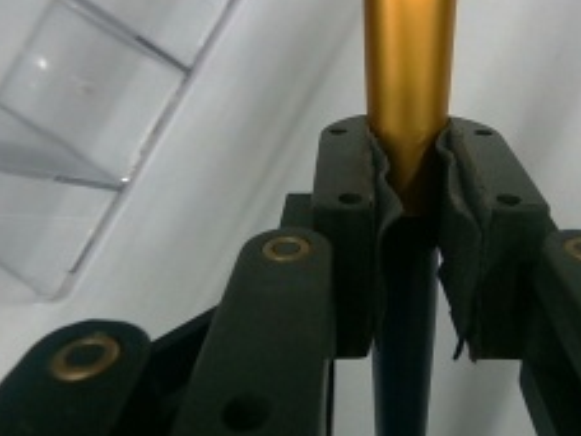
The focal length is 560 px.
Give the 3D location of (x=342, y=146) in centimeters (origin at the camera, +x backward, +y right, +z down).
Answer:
(-9.5, 0.9, -1.2)

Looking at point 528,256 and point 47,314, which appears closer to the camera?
point 528,256

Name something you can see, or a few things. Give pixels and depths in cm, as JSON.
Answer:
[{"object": "makeup brush", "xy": [411, 24], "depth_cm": 8.3}]

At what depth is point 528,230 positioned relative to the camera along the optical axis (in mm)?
72

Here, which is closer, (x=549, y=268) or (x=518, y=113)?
(x=549, y=268)

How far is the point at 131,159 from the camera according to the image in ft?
0.607

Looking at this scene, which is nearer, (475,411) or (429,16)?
(429,16)

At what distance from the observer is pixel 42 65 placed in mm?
199

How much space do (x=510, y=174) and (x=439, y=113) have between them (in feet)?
0.056

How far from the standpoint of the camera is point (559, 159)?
147 mm

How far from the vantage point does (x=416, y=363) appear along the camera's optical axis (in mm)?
102

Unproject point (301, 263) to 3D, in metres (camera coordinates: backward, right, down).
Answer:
(-0.072, 0.002, 0.006)

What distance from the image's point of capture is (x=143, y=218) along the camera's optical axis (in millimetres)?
183

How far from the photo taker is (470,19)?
0.157 metres

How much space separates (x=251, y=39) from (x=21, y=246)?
10.1 centimetres

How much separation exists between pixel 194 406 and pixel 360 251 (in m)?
0.034

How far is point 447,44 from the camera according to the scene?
86mm

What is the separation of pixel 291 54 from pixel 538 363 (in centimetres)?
12.7
